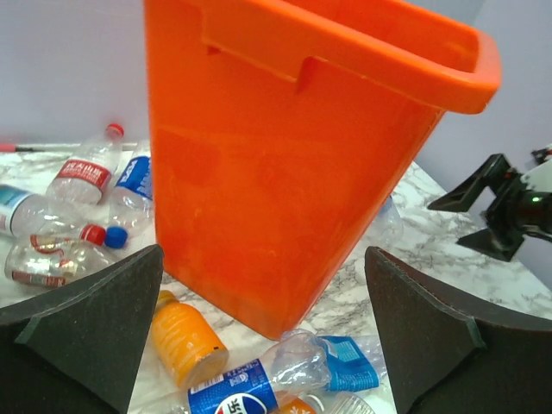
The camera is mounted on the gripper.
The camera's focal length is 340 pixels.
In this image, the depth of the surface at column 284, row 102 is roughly 0.24 meters.
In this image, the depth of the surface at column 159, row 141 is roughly 0.34 meters.
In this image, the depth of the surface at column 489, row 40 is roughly 0.35 meters.
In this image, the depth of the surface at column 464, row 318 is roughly 0.07 meters.
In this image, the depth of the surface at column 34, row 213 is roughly 0.44 meters.
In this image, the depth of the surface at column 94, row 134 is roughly 0.65 meters.
